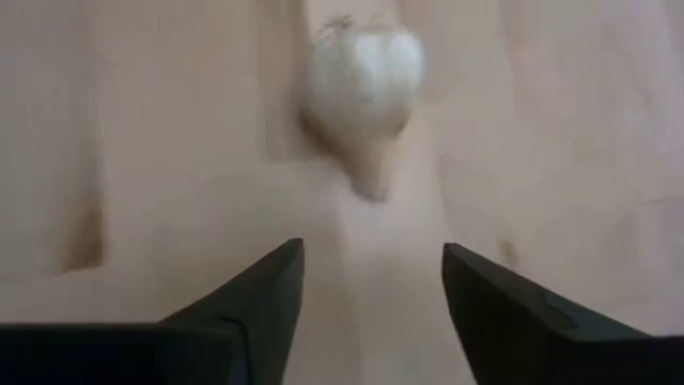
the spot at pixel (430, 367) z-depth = 15 centimeters
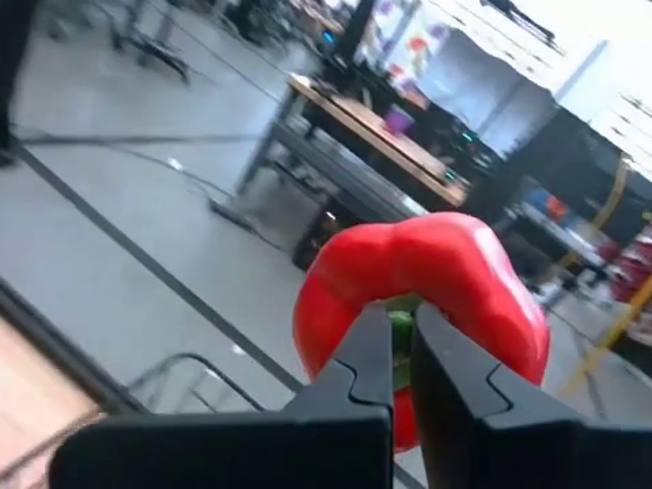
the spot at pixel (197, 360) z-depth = 167 centimeters
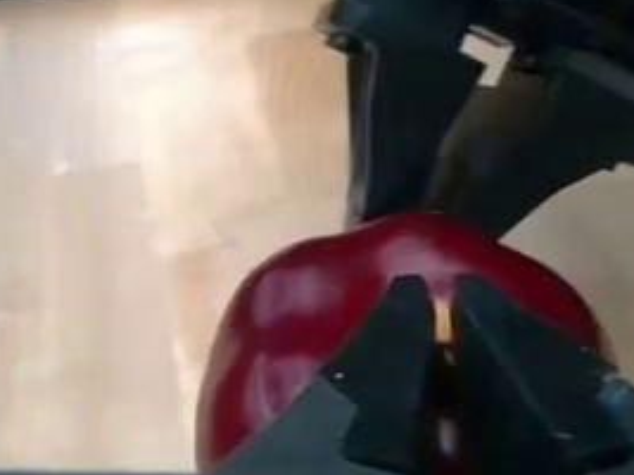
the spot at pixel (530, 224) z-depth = 23 centimeters
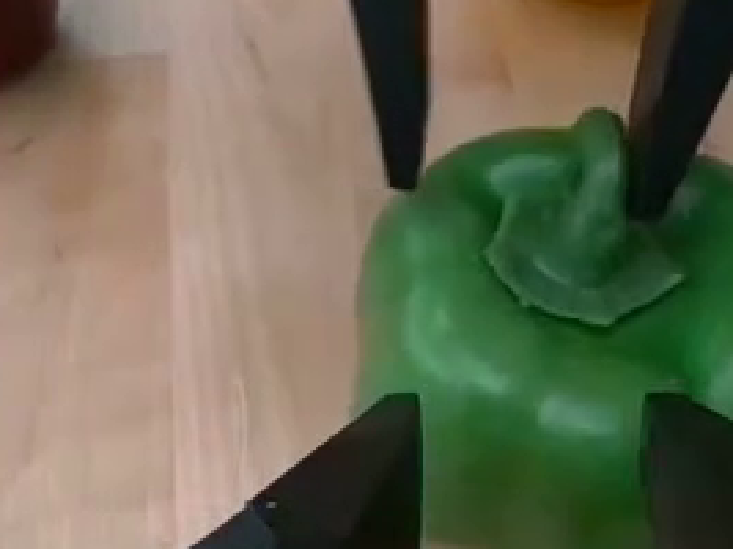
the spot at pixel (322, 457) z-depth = 9 centimeters
